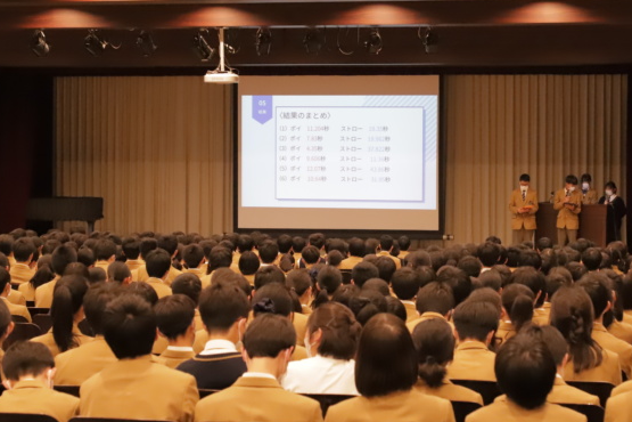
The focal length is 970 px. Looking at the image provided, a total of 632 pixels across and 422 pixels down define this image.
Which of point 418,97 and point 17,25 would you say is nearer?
point 17,25

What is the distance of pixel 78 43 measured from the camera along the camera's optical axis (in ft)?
48.1

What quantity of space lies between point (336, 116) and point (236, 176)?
1866 mm

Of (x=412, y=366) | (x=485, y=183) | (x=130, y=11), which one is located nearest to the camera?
(x=412, y=366)

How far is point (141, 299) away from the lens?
3.59 m

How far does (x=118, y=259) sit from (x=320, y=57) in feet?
19.2

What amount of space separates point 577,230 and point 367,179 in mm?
3372

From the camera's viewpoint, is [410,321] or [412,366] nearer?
[412,366]

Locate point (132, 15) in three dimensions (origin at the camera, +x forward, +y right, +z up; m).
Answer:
(11.82, -2.21, 2.35)

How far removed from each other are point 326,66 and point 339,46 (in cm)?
140

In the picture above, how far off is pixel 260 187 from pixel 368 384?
12.7m

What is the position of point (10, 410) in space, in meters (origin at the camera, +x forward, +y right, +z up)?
(3.36, -1.04, -0.68)

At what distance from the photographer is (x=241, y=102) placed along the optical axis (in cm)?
1558

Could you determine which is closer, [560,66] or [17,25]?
[17,25]

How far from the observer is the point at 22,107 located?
16.9 m

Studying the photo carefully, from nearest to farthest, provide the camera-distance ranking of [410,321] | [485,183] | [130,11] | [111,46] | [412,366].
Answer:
[412,366]
[410,321]
[130,11]
[111,46]
[485,183]

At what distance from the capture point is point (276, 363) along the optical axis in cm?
342

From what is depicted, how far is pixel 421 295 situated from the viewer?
195 inches

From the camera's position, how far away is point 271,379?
10.8ft

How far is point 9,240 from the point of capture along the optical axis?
9.40m

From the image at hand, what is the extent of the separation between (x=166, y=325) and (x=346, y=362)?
774 mm

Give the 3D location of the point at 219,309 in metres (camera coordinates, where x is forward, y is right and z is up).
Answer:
(3.97, -0.39, -0.40)

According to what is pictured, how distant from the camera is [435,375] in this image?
3609mm
